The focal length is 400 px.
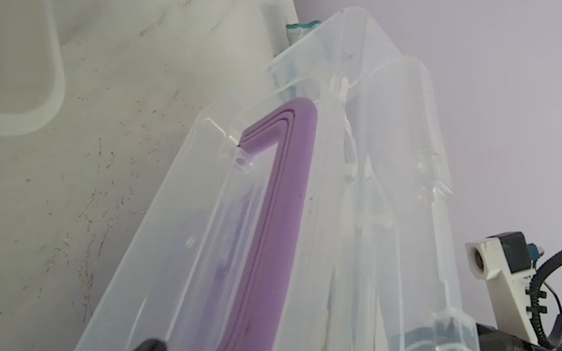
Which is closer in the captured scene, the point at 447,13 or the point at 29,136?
the point at 29,136

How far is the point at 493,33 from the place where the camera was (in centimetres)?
60.0

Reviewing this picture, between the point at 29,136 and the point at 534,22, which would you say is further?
the point at 534,22

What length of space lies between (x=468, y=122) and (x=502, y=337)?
0.432m

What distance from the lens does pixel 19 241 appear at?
0.806 feet

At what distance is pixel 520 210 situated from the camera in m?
0.631

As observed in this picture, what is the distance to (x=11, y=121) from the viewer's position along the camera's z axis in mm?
174

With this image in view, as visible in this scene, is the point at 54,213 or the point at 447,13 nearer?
the point at 54,213

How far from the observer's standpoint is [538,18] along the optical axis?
56.6 cm

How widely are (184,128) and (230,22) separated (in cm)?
16.8

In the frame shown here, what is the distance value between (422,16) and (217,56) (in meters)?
0.402

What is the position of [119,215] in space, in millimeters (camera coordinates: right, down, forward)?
(-103, 23, 300)

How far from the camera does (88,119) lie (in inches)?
11.51

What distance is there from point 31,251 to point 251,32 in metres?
0.353

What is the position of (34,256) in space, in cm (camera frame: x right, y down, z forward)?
(-12.6, 3.9, 25.1)

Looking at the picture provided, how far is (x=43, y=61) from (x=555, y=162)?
0.693 m

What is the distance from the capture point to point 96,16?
313 mm

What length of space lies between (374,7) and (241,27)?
0.988ft

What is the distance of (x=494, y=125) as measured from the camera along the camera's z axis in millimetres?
625

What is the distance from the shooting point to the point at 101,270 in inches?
11.07

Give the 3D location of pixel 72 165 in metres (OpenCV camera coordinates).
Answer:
(-0.123, -0.008, 0.278)
